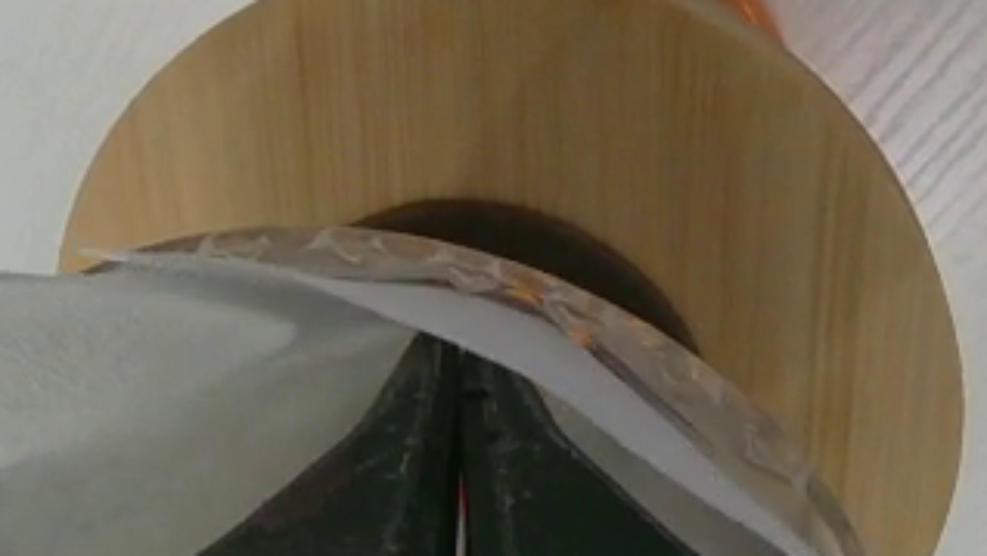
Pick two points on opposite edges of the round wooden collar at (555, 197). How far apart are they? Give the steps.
Actual size ≈ 10.0 cm
Edges: (184, 50), (957, 357)
Apparent size = √((957 - 184)² + (357 - 50)²) = 832 px
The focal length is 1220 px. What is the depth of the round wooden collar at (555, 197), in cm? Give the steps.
Distance from the camera = focal length × actual size / apparent size = 1220 × 10.0 / 832 = 14.7 cm
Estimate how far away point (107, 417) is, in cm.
10.9
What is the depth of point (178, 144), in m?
0.153
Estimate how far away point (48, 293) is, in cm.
10.4
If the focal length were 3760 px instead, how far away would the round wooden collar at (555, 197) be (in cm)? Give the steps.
Distance from the camera = focal length × actual size / apparent size = 3760 × 10.0 / 832 = 45.2 cm
